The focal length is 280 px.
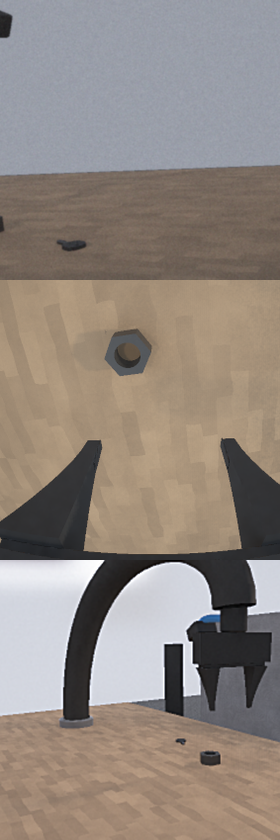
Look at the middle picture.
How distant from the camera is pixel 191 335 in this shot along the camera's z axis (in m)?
0.21

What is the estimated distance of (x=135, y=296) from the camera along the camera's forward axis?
196 mm

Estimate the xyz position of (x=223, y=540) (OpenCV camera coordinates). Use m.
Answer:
(0.113, 0.175, 0.355)

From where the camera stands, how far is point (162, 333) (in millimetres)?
211

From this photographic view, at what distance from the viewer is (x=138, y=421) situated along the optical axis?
25.6 cm

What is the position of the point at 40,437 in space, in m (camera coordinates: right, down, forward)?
(-0.103, 0.020, 0.276)

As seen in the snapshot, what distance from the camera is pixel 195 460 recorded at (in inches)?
10.89

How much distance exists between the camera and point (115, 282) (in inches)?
7.53

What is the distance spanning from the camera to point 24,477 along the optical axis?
31.2 cm

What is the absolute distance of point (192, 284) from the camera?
0.615 ft

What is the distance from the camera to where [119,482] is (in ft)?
0.98
